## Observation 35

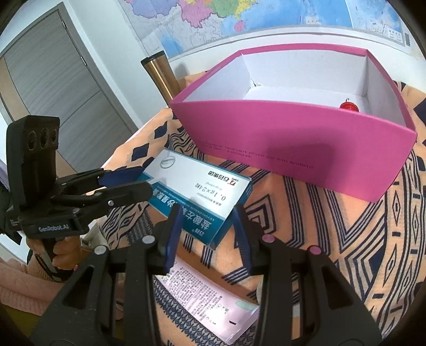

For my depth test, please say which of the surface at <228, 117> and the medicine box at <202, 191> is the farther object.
the surface at <228, 117>
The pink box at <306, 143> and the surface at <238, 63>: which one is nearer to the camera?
the pink box at <306, 143>
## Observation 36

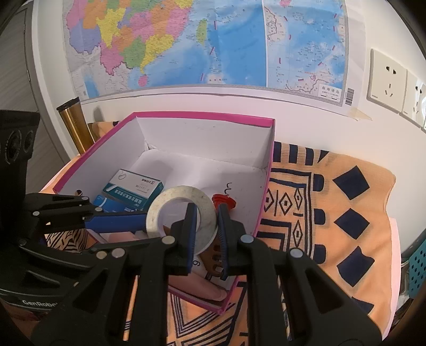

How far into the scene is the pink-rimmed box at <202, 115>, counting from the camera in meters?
0.267 meters
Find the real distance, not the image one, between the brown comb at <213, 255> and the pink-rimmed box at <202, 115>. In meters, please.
0.213 meters
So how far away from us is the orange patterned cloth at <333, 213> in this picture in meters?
0.206 meters
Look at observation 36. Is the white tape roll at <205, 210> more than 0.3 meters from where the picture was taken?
no
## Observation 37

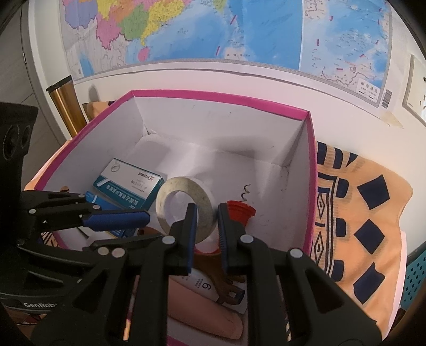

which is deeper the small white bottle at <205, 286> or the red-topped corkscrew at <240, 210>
the red-topped corkscrew
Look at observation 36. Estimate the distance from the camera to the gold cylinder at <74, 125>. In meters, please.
0.379 meters
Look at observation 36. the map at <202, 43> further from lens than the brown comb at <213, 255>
yes
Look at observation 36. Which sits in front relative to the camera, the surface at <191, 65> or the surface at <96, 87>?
the surface at <191, 65>
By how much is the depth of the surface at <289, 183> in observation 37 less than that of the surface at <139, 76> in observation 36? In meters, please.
0.127 meters
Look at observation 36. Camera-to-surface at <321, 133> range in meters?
0.225 meters
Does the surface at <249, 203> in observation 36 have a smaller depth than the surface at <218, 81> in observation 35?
yes
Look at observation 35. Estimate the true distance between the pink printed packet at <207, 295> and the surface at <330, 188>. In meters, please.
0.170 meters
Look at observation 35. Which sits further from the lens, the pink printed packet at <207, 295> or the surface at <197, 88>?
the surface at <197, 88>
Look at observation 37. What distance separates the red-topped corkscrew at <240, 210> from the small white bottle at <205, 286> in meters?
0.090 meters
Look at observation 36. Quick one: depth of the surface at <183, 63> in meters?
0.262 meters
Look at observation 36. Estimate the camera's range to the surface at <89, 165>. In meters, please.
0.248 meters
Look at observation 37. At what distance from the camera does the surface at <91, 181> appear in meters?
0.230 meters
